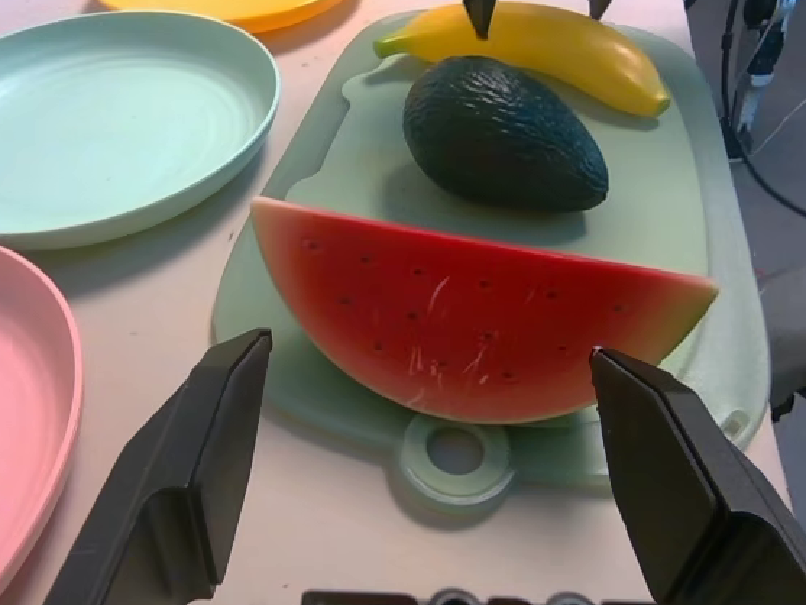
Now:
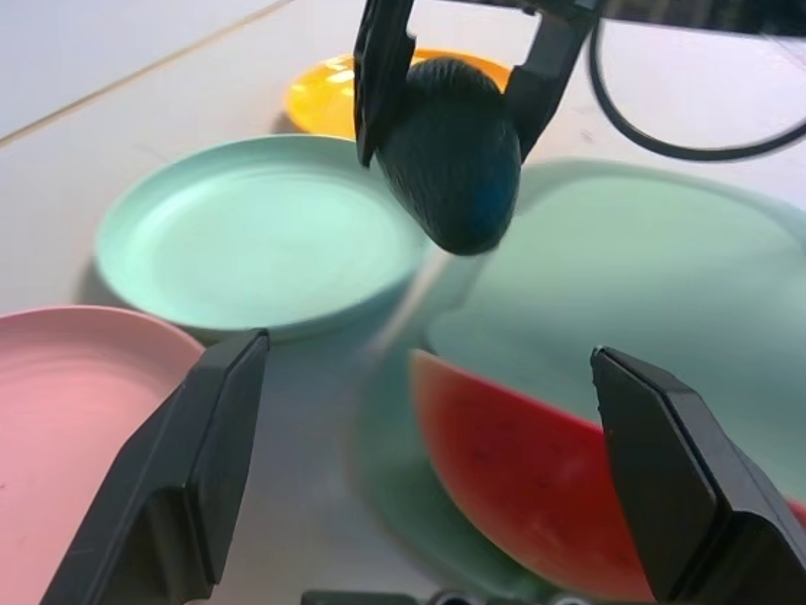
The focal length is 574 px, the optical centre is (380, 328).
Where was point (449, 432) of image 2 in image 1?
[305, 274]
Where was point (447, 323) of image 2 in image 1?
[307, 190]
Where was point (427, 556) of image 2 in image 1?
[313, 423]
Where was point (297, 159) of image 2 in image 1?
[112, 42]
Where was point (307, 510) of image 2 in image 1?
hidden
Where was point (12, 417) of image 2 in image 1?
out of view
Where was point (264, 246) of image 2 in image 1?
[87, 142]
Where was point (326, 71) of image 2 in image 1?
out of view
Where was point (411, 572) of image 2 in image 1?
[298, 443]
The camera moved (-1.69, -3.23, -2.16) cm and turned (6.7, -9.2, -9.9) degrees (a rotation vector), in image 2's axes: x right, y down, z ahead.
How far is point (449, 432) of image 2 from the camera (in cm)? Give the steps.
In image 1: (305, 274)
Lens distortion: small
Corrected for the turn = (305, 274) rotated by (-6.7, 9.2, 9.9) degrees = (402, 337)
Parallax in y = 337 - 432 = -95 px
Pixels from centre = 337 - 328 = 9 px
Depth = (focal length × move down - pixels from centre × move ahead) / parallax = (574 × (-3.23) - 9 × (-2.16)) / (-95) = (-1854.02 - (-19.44)) / (-95) = -1834.58 / (-95) = 19.3 cm
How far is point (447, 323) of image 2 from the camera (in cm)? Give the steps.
In image 1: (307, 190)
Lens distortion: small
Corrected for the turn = (307, 190) rotated by (-6.7, 9.2, 9.9) degrees = (418, 257)
Parallax in y = 257 - 323 = -66 px
Pixels from centre = 257 - 328 = -71 px
Depth = (focal length × move down - pixels from centre × move ahead) / parallax = (574 × (-3.23) - (-71) × (-2.16)) / (-66) = (-1854.02 - 153.36) / (-66) = -2007.38 / (-66) = 30.4 cm
